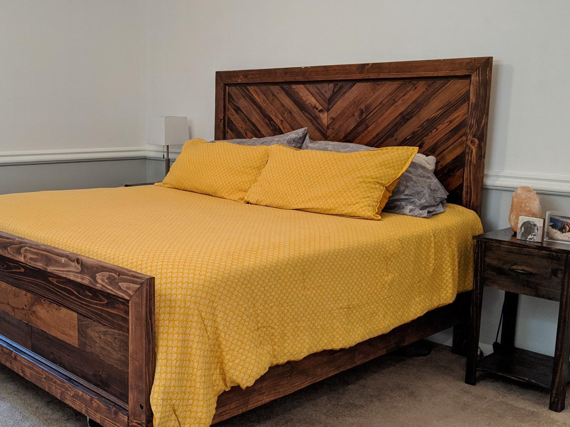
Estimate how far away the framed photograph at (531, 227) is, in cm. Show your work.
Opposite edges: (517, 227), (543, 231)
Real size: about 11.6 cm
Size in pixels = sqrt((543 - 517)^2 + (231 - 227)^2) = 26 px
Focal length: about 660 px
Depth = focal length * real size / size in pixels = 660 * 11.6 / 26 = 294.5 cm
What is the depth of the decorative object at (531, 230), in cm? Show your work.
Opposite edges: (517, 227), (543, 231)
Real size: about 11.5 cm
Size in pixels = sqrt((543 - 517)^2 + (231 - 227)^2) = 26 px
Depth = focal length * real size / size in pixels = 660 * 11.5 / 26 = 291.9 cm
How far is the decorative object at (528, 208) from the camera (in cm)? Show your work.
Opposite edges: (516, 188), (516, 231)
Real size: about 20.0 cm
Size in pixels = 231 - 188 = 43 px
Depth = focal length * real size / size in pixels = 660 * 20.0 / 43 = 307.0 cm
